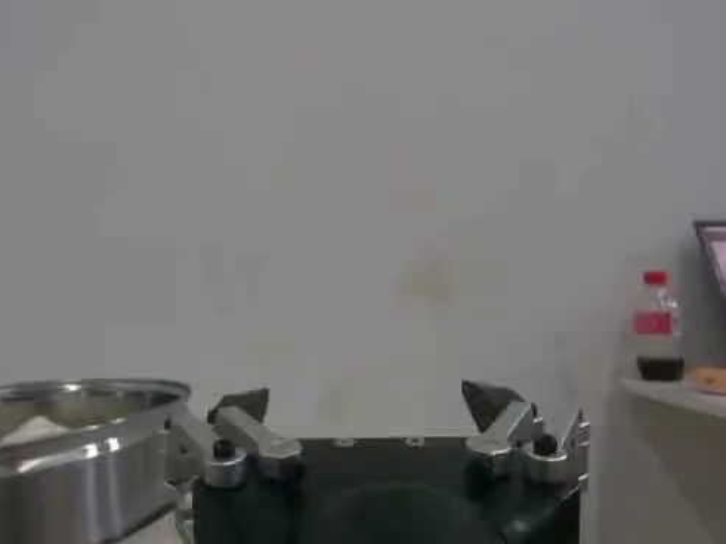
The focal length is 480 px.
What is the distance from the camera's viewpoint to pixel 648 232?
87.5 cm

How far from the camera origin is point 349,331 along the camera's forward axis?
76.5 cm

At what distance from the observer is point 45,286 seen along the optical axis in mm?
676

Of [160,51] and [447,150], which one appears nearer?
[160,51]

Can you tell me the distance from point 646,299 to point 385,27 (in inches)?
24.54

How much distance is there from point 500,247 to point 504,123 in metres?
0.211

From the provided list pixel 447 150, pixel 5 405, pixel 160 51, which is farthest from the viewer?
pixel 447 150

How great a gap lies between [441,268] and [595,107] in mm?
405

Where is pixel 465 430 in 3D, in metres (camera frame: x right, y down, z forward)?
(0.167, 0.261, 0.792)

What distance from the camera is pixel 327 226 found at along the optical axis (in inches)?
29.99

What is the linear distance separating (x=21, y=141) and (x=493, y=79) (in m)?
0.738

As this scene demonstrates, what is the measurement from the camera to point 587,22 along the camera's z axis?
0.866 meters

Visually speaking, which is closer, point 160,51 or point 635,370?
point 160,51

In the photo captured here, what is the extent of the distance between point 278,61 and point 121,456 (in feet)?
2.063

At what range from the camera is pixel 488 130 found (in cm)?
82.1

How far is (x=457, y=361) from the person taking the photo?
2.613ft

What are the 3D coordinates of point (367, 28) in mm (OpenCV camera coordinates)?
(7, -392, 782)

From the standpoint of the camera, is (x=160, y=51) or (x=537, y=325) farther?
(x=537, y=325)

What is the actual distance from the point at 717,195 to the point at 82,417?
3.526 feet

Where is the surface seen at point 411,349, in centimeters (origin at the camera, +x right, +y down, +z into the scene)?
(7.8, 12.6, 78.3)

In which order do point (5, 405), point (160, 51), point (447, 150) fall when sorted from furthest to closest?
point (447, 150), point (160, 51), point (5, 405)

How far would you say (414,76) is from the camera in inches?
31.38

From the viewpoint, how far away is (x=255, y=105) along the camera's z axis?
0.740m
